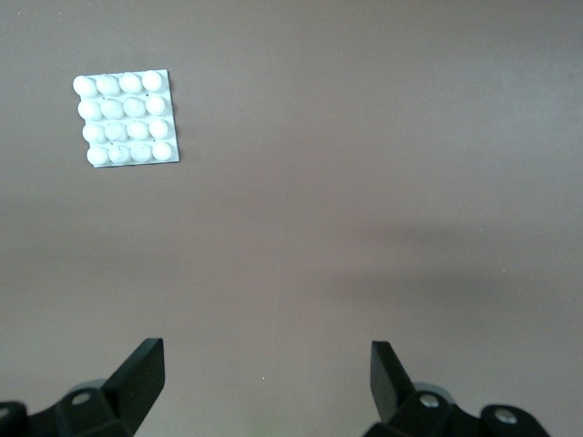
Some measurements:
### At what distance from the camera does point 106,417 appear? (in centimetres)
Around 9.8 centimetres.

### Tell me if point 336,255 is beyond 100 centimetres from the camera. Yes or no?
no

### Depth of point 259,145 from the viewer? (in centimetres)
Estimated at 51.3 centimetres.

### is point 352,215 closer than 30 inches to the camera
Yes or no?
yes

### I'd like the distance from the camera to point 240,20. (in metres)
About 0.475 metres from the camera.

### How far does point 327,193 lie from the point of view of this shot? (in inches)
I'd estimate 20.7 inches.

